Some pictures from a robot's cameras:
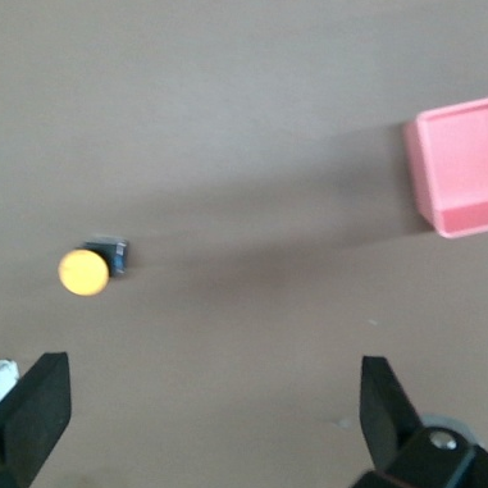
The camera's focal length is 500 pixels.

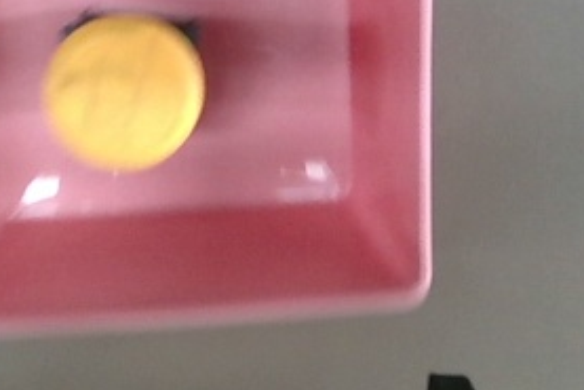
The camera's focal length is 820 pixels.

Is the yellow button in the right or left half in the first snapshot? Left.
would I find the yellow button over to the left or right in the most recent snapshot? Left.
